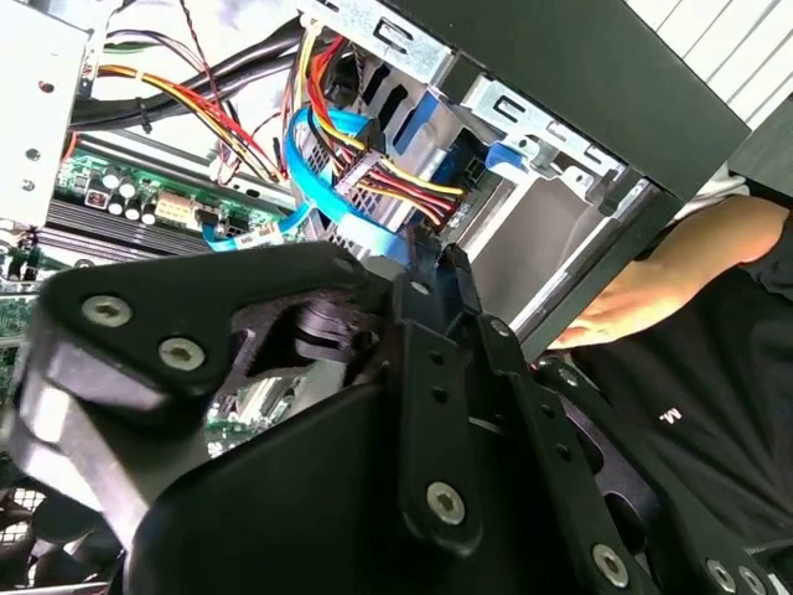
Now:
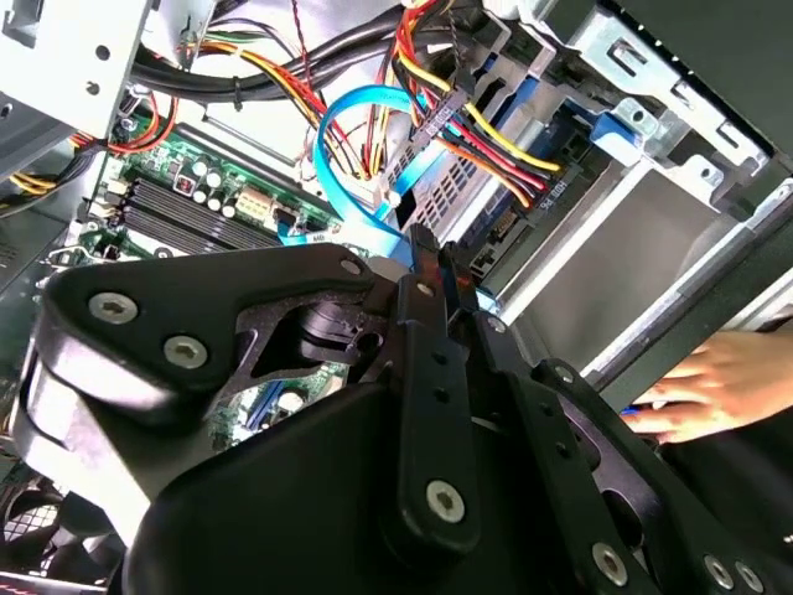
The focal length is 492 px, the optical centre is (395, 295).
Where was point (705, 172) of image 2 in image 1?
[579, 178]
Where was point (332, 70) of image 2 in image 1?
[237, 85]
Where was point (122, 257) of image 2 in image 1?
[41, 274]
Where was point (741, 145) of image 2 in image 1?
[603, 161]
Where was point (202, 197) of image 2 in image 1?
[119, 209]
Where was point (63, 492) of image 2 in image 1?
[30, 506]
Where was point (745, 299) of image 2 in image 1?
[615, 272]
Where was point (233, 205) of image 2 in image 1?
[152, 212]
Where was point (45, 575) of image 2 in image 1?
[33, 585]
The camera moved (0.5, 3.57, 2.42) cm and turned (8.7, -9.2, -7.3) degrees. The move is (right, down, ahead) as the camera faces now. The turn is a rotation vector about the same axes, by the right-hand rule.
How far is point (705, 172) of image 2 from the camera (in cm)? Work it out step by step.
In image 1: (579, 178)
Lens distortion: small
Without the rotation = (579, 178) rotated by (-8.7, 9.2, 7.3) degrees = (680, 279)
Parallax in y = 279 - 172 = 107 px
Pixels from centre = 279 - 295 = -16 px
Depth = (focal length * move down - pixels from centre * move ahead) / parallax = (492 * 3.57 - (-16) * 2.42) / 107 = (1756.44 - (-38.72)) / 107 = 1795.16 / 107 = 16.8 cm
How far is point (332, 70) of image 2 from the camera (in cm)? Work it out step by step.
In image 1: (237, 85)
Lens distortion: small
Without the rotation = (237, 85) rotated by (-8.7, 9.2, 7.3) degrees = (347, 162)
Parallax in y = 162 - 70 = 92 px
Pixels from centre = 162 - 295 = -133 px
Depth = (focal length * move down - pixels from centre * move ahead) / parallax = (492 * 3.57 - (-133) * 2.42) / 92 = (1756.44 - (-321.86)) / 92 = 2078.3 / 92 = 22.6 cm
